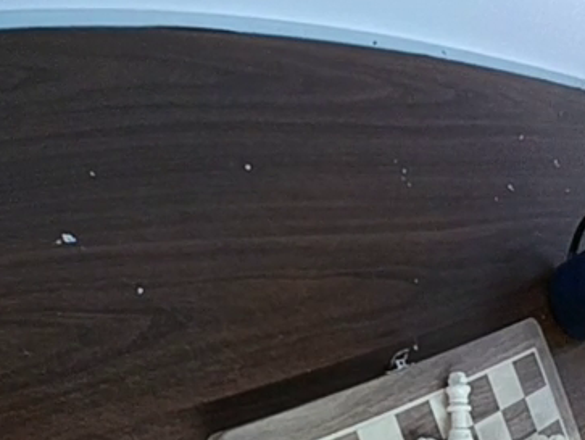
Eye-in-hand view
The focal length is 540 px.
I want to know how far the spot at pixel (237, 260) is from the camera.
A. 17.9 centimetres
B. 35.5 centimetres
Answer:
B
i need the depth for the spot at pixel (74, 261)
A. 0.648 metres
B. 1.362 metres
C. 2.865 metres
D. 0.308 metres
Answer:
D
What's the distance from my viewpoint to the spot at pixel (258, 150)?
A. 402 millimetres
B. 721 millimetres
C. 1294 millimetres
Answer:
A
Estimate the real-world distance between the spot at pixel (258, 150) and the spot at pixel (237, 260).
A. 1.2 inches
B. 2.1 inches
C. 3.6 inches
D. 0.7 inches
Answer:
C
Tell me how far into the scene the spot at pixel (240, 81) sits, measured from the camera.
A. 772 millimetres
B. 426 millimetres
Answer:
B
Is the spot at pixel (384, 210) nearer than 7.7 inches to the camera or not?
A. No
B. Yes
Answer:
A
